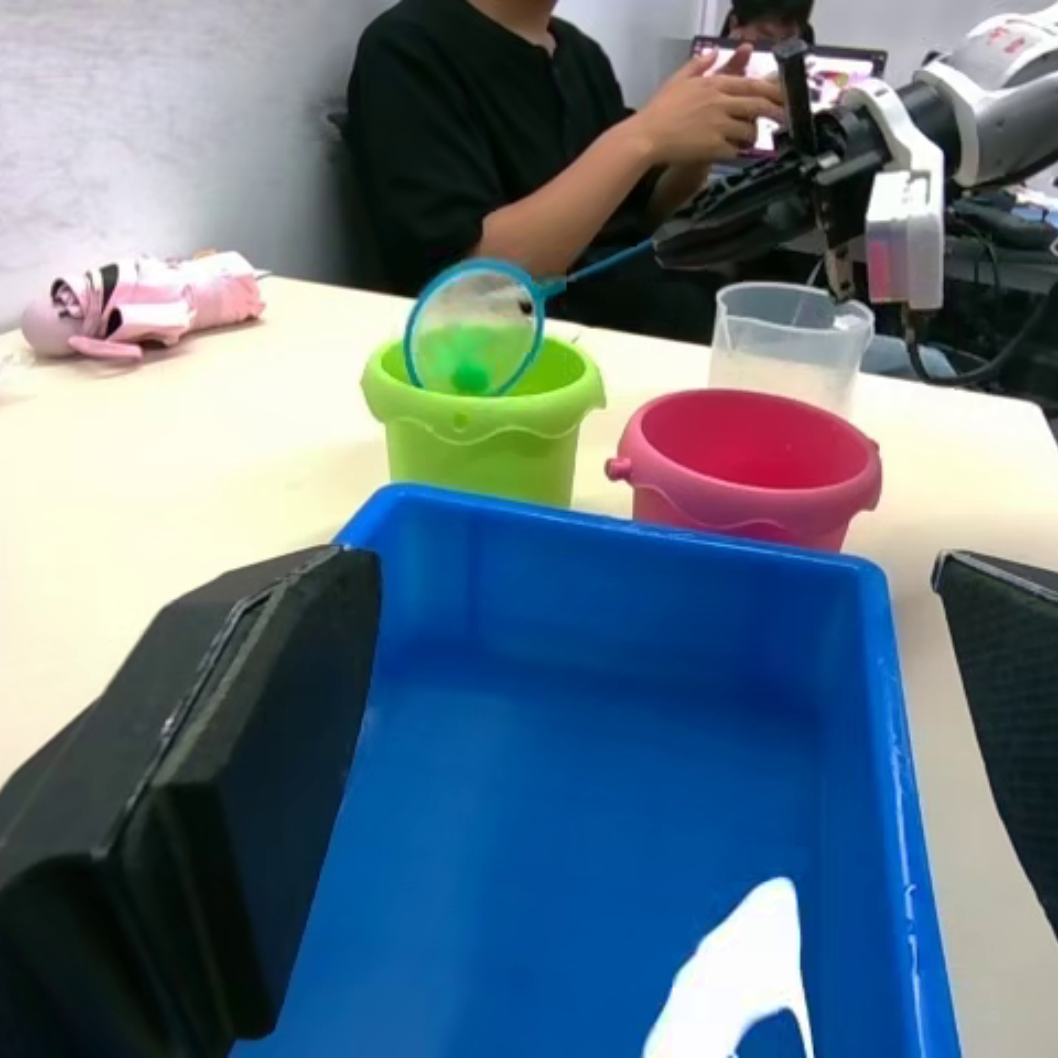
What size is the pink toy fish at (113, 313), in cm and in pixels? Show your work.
Real size ~ 16.2 cm
Edge pixels: (27, 338), (254, 275)
Size in pixels = sqrt((254 - 27)**2 + (338 - 275)**2) = 236 px
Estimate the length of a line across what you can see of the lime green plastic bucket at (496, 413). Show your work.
Real size ~ 9.6 cm
Edge pixels: (365, 393), (578, 427)
Size in pixels = sqrt((578 - 365)**2 + (427 - 393)**2) = 216 px
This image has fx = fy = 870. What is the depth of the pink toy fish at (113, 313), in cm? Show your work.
Distance from the camera = focal length * real size / size in pixels = 870 * 16.2 / 236 = 59.7 cm
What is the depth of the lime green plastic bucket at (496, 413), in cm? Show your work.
Distance from the camera = focal length * real size / size in pixels = 870 * 9.6 / 216 = 38.7 cm
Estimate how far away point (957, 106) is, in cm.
36.2
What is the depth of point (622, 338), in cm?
67.5
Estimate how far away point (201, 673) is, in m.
0.063
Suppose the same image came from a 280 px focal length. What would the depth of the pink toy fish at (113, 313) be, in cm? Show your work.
Distance from the camera = focal length * real size / size in pixels = 280 * 16.2 / 236 = 19.2 cm
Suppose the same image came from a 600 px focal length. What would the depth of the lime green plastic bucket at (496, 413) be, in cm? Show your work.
Distance from the camera = focal length * real size / size in pixels = 600 * 9.6 / 216 = 26.7 cm
